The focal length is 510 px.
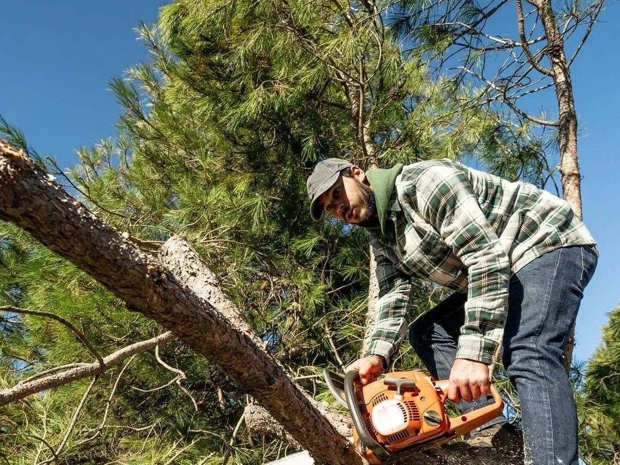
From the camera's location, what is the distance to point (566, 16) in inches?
94.9

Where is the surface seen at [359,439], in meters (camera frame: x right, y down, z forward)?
(0.13, 0.58, 1.39)

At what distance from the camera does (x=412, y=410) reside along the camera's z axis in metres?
1.33

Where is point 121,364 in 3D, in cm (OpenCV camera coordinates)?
(-83, 58, 215)

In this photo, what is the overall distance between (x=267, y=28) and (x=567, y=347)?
6.75 ft

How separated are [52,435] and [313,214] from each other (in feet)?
4.32

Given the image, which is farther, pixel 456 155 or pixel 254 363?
pixel 456 155

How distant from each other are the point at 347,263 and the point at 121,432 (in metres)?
1.48

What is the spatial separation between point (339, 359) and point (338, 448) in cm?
100

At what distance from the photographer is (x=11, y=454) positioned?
1821mm

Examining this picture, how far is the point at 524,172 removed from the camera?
2872 millimetres

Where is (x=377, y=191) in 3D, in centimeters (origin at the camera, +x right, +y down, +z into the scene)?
(19, -12, 154)

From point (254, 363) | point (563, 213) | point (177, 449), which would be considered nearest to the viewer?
point (254, 363)

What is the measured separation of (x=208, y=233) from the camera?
2.48 meters

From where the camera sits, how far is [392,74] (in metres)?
2.72

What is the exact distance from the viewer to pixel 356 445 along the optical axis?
1417 mm

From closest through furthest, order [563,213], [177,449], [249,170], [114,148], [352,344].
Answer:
[563,213]
[177,449]
[352,344]
[249,170]
[114,148]

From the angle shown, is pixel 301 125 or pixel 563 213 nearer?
pixel 563 213

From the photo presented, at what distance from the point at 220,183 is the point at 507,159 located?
1.62 meters

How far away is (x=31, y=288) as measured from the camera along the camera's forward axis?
2.60 metres

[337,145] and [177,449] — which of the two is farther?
[337,145]

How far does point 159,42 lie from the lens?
12.6ft

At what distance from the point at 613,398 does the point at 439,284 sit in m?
1.67
